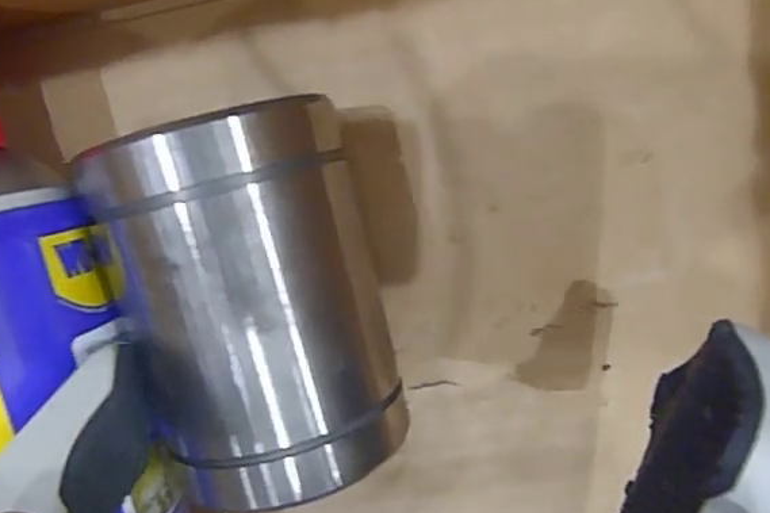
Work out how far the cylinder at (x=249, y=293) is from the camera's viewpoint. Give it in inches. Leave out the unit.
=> 4.4
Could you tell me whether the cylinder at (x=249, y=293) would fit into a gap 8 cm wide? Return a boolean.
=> true
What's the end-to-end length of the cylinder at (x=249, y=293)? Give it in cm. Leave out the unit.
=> 7.0
